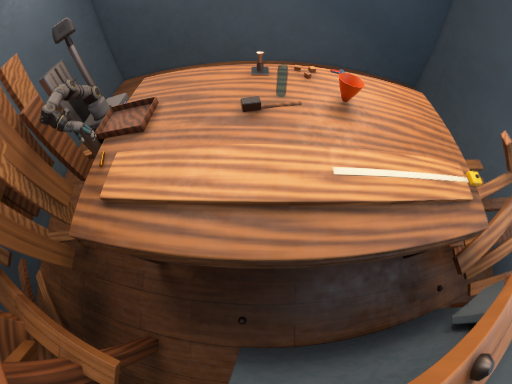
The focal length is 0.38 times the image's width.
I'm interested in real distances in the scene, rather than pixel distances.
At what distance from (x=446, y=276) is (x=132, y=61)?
4.592 m

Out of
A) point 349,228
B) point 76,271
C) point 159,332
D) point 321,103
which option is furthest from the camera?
point 76,271

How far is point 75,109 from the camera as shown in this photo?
31.10 inches

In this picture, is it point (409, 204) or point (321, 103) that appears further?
point (321, 103)

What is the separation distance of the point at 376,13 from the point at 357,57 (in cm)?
77.8

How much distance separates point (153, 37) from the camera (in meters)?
1.821

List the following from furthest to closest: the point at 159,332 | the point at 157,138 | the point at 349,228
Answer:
the point at 159,332
the point at 157,138
the point at 349,228

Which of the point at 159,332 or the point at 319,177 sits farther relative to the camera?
the point at 159,332

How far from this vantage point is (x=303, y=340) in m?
0.903

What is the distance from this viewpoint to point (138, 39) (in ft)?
5.868

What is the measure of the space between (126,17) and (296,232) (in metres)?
3.209

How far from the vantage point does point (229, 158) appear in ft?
1.884

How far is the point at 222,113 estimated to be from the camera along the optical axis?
0.716m

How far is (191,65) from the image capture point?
92.01 inches

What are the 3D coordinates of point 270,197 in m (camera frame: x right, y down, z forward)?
(0.038, 0.015, 0.513)

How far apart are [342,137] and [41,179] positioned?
133.4 centimetres

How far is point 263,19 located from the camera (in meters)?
1.748

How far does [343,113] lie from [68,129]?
109.4 cm

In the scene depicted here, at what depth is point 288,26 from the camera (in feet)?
5.969

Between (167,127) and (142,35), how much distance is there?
2509 mm

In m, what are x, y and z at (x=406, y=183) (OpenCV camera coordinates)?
(0.515, -0.029, 0.527)

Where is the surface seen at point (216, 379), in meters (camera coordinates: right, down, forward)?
(-0.242, 1.149, 0.778)
